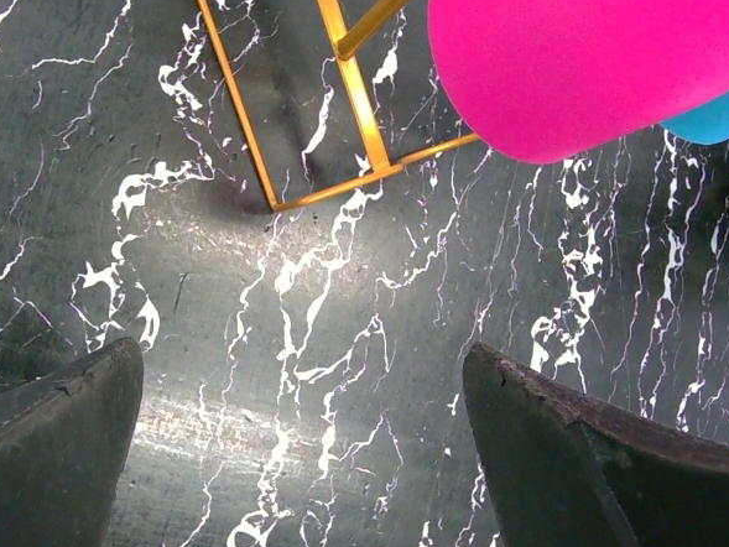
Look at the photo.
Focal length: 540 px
How much distance separates the camera from the spot at pixel x=415, y=488?
0.385 metres
For this image, determine the depth of the spot at pixel x=103, y=448.
0.115 metres
Order the spot at pixel x=537, y=98 and the spot at pixel x=345, y=243 by distance to the camera: which is closest?
the spot at pixel x=537, y=98
